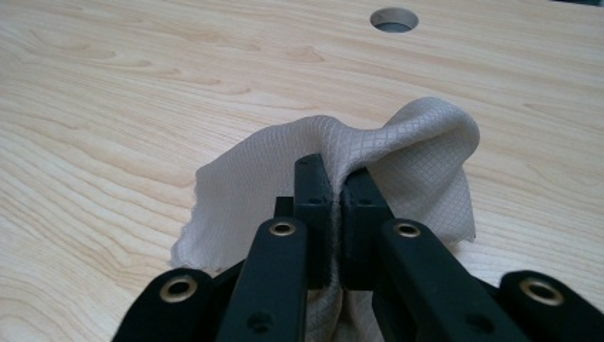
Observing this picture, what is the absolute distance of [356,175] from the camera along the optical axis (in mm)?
94

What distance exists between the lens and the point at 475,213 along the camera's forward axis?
196 millimetres

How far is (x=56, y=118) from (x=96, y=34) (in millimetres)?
134

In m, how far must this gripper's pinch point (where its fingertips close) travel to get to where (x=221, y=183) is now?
0.10

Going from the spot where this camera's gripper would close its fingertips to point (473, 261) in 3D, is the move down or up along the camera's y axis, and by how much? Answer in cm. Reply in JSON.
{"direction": "down", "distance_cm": 4.6}

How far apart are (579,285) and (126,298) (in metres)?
0.26

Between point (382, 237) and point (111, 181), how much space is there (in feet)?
0.74

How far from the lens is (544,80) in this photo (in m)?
0.26

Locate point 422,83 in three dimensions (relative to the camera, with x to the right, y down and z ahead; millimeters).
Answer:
(105, -76, 268)

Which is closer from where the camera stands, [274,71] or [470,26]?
[274,71]

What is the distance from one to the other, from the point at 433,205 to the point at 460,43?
0.22 metres

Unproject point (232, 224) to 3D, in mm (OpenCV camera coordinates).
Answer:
(-40, 31, 180)

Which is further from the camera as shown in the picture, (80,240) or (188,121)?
(188,121)

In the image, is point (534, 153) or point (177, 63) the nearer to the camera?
point (534, 153)

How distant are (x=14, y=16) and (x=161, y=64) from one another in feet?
0.81

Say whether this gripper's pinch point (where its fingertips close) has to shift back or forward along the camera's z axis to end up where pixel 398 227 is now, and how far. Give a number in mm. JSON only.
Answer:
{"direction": "back", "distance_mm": 40}

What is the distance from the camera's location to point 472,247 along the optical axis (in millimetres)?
184

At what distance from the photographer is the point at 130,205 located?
21.7 cm

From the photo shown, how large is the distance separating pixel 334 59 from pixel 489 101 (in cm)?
13.9

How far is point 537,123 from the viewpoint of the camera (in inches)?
9.24

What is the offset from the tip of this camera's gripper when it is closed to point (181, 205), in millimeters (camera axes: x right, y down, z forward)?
(-92, 18, 102)

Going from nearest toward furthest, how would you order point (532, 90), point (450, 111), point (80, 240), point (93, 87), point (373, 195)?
1. point (373, 195)
2. point (450, 111)
3. point (80, 240)
4. point (532, 90)
5. point (93, 87)

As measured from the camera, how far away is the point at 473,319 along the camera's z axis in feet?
0.16

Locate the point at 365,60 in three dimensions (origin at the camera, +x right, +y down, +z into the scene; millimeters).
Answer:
(60, -104, 291)

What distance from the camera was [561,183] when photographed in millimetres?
204

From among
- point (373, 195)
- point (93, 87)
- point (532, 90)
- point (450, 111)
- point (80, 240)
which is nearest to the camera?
point (373, 195)

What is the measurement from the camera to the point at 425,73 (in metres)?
0.28
